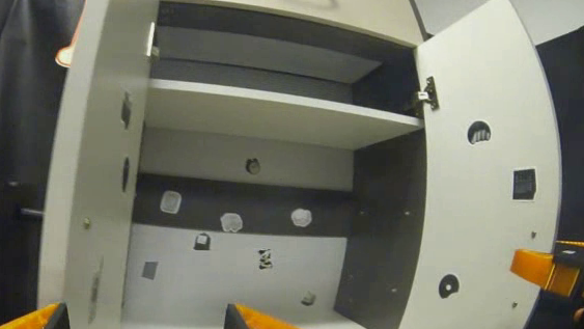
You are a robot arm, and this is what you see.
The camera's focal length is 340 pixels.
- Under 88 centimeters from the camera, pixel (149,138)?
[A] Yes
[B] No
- A
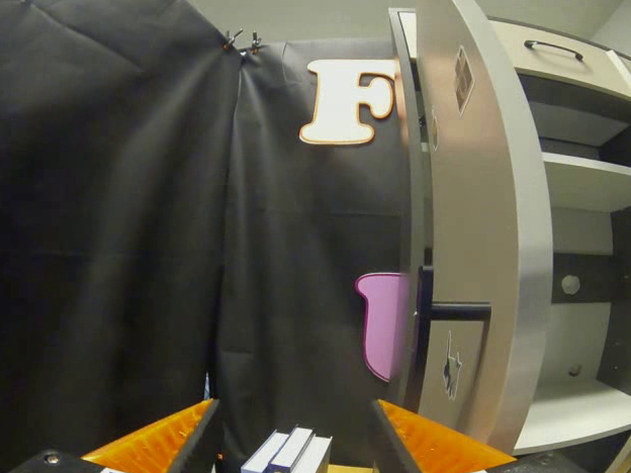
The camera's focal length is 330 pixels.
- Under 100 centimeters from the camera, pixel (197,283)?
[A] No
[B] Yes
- B
